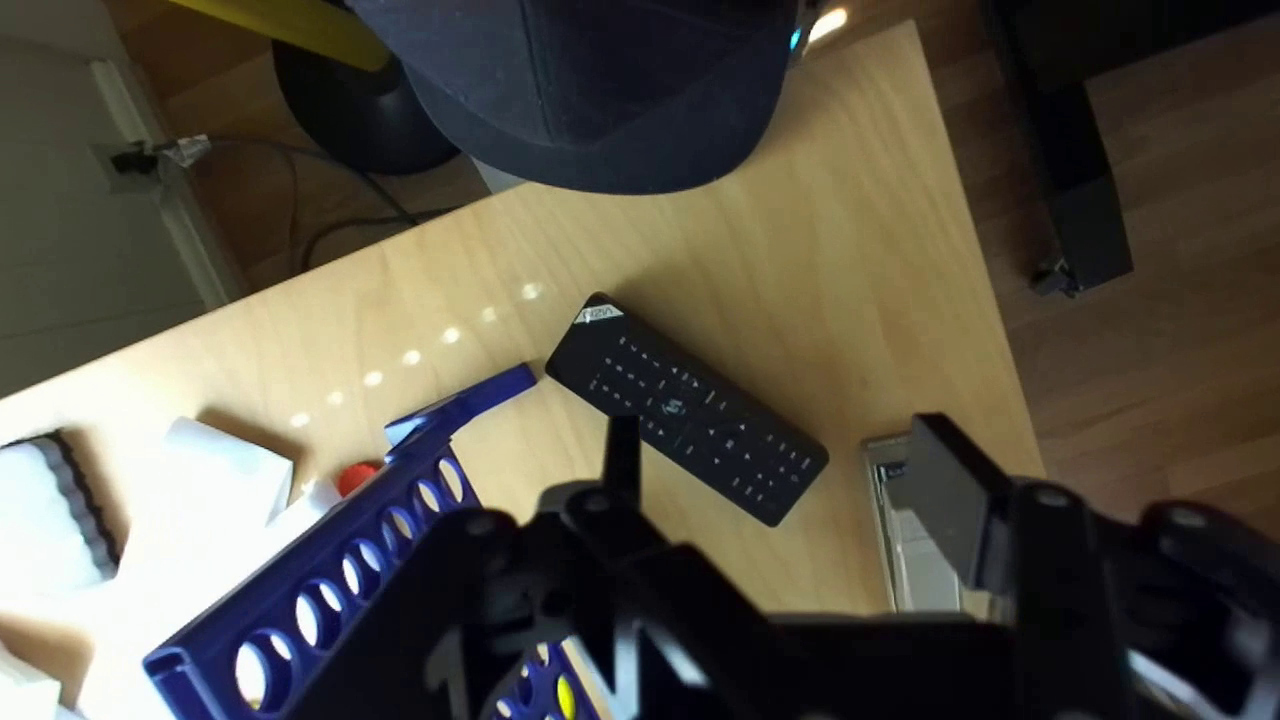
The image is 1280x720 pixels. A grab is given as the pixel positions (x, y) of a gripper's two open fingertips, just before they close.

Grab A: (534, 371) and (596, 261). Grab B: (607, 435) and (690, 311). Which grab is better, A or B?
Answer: B

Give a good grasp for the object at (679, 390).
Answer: [[651, 452], [726, 352]]

